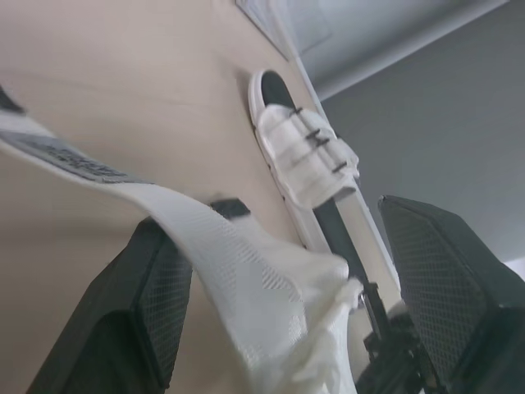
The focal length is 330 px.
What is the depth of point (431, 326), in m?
0.074
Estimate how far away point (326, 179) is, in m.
0.299
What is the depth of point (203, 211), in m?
0.082
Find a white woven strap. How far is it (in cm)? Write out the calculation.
Pixel: (314, 164)
Endpoints: (273, 105), (336, 195)
Span in the image = √((336 − 273)² + (195 − 105)²) = 110 px
Actual span ≈ 10.7 cm
Distance from the camera = focal length × actual span ÷ span in the image = 330 × 10.7 ÷ 110 = 32.1 cm
